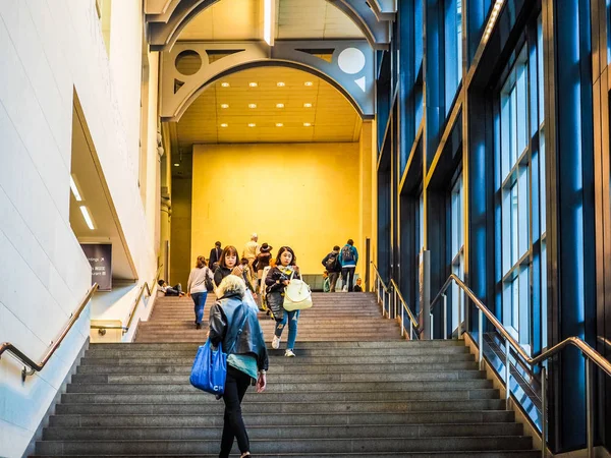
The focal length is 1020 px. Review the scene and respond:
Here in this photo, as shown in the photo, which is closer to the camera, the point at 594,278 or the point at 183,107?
the point at 594,278

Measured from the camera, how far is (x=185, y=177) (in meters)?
41.6

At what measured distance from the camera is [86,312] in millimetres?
12062

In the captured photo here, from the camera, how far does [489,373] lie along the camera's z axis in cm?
1062

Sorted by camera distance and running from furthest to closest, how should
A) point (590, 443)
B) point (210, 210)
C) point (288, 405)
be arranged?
point (210, 210), point (288, 405), point (590, 443)

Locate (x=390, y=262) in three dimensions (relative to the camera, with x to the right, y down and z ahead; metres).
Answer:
(2.02, 0.79, 24.17)

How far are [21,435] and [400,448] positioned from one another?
3076 millimetres

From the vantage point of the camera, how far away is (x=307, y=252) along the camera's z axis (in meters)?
36.6

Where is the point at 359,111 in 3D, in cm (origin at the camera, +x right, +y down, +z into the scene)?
(144, -312, 2697)

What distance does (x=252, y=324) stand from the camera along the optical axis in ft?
26.0

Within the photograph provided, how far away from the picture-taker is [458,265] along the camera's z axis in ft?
52.1

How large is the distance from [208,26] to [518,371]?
18507 millimetres

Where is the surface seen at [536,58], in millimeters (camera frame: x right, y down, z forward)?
(2472, -1828, 10898)

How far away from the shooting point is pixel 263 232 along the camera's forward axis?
120 ft

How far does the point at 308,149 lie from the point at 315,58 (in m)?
10.2

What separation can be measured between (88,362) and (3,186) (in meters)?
4.57

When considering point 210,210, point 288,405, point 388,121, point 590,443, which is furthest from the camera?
point 210,210

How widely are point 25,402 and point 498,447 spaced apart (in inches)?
154

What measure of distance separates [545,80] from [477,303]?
10.2 ft

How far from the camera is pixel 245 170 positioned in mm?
36906

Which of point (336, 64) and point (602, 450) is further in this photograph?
point (336, 64)

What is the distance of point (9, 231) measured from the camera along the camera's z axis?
7.44 meters

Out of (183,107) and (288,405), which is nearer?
(288,405)
